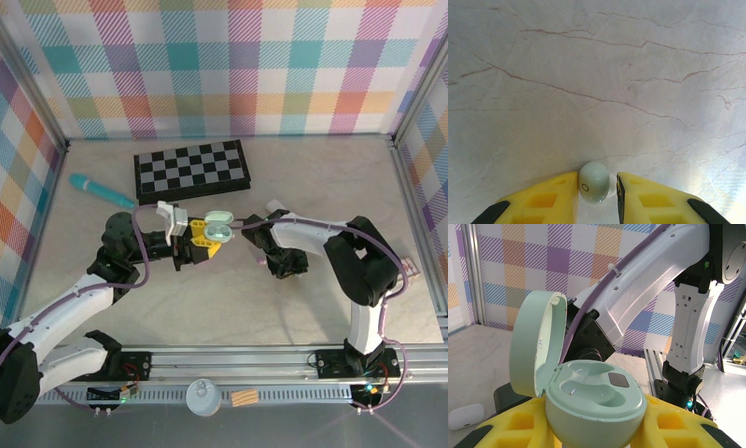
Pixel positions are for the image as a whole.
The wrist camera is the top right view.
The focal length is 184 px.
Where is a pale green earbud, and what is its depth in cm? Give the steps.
Position in the image: (594, 182)
Endpoints: (595, 162), (599, 202)
Apparent span = sqrt((599 - 595)^2 + (202 - 162)^2) = 40 px
True span: about 2.0 cm
Distance = focal length * true span / apparent span = 184 * 2.0 / 40 = 9.2 cm
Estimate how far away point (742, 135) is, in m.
0.15
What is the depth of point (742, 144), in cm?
16.3
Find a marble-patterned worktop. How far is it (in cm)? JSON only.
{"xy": [587, 70], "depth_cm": 7.4}
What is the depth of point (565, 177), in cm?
8.2
